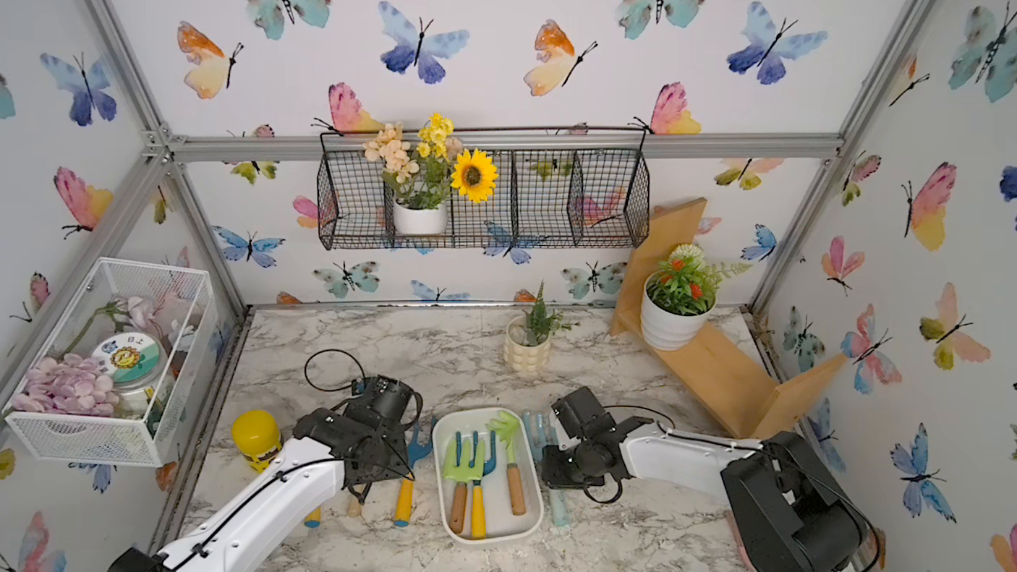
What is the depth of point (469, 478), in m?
0.952
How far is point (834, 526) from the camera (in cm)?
50.4
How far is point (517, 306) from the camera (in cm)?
127.7
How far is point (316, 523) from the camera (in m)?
0.909
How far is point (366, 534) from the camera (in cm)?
90.7
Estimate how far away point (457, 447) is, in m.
1.001
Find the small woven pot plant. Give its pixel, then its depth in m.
(527, 338), 1.044 m
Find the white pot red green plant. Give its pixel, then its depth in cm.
(675, 305), 96.7 cm
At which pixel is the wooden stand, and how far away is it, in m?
(722, 373), 1.033 m
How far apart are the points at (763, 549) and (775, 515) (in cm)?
3.9
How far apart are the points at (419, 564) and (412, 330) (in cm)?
51.0
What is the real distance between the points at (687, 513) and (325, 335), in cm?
80.1
